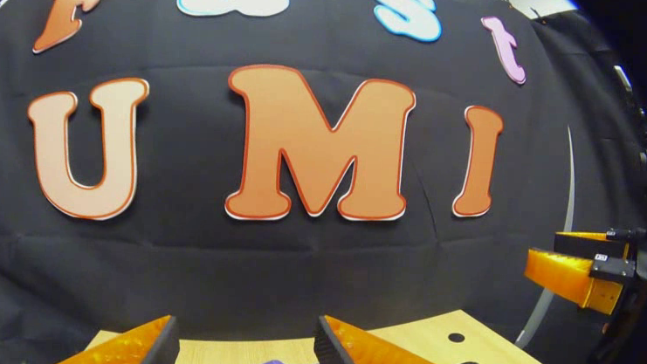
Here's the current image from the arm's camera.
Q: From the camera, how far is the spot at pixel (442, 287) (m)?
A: 0.691
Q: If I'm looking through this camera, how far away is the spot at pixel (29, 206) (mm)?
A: 356
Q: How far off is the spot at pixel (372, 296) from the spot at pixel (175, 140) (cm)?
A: 59.2
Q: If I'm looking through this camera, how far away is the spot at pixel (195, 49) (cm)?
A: 45.8
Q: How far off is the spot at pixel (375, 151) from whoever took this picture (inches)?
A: 21.9
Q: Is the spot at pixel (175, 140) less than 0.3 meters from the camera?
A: nope
